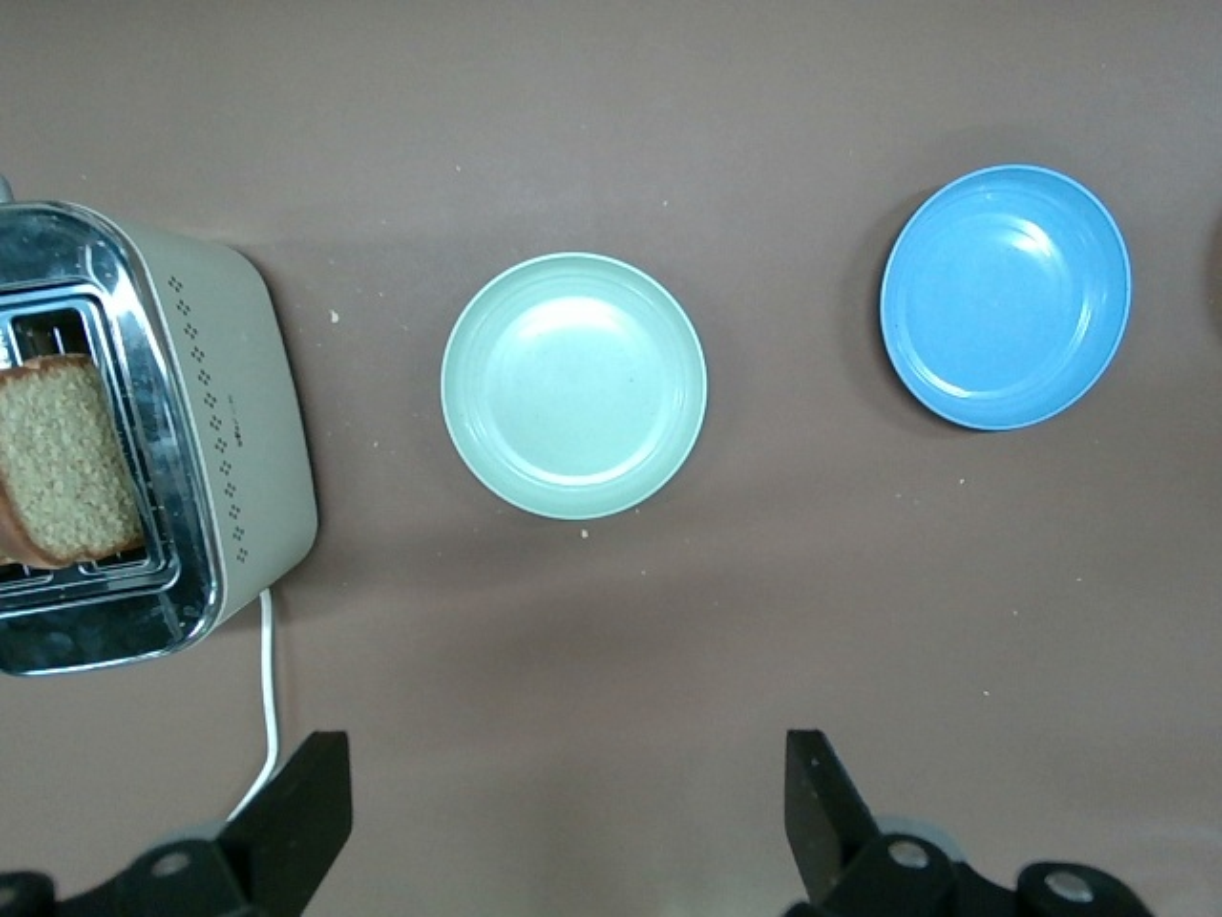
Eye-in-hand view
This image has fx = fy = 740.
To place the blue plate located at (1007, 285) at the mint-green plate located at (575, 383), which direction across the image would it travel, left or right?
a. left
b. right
a
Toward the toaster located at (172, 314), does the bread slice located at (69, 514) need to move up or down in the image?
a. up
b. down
a
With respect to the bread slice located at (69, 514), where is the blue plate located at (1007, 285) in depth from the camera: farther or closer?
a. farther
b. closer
a
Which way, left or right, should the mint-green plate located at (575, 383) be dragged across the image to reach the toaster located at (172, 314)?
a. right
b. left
b
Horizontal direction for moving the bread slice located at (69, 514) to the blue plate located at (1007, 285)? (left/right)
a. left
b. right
b
